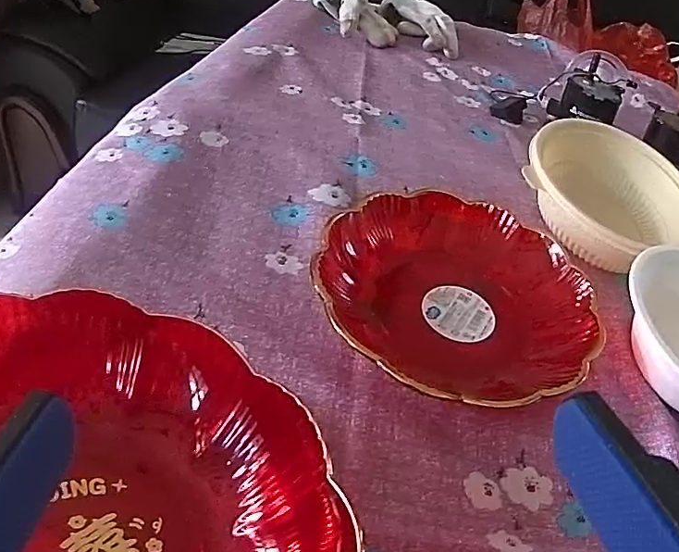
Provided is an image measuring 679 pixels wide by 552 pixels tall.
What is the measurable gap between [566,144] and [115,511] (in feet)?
1.298

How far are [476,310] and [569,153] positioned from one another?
184 millimetres

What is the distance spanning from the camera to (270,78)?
0.500 m

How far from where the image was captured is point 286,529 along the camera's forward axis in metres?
0.185

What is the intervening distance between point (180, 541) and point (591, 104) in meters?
0.497

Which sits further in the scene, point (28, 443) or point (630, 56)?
point (630, 56)

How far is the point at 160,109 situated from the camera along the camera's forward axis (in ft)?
1.348

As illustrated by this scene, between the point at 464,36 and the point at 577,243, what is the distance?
0.433 metres

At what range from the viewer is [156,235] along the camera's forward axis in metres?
0.317

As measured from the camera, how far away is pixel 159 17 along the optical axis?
138.1 cm

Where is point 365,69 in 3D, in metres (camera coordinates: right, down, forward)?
(0.028, -0.212, 0.559)

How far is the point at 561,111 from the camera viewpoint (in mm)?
525

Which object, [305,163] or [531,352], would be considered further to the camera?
[305,163]

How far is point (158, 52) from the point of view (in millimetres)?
1347

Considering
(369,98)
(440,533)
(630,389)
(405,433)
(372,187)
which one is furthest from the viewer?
(369,98)

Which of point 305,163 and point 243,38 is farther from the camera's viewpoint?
point 243,38

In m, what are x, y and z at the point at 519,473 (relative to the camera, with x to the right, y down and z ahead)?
(0.084, 0.093, 0.247)

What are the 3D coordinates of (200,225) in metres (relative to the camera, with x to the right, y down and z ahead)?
(-0.084, -0.030, 0.335)

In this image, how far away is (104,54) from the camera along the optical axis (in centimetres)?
116.9

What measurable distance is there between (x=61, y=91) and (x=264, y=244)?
1087 mm

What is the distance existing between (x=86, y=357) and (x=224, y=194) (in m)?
0.166

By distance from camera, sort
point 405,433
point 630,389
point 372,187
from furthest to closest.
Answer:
1. point 372,187
2. point 630,389
3. point 405,433

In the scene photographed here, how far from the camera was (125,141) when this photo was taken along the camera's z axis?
0.379 meters
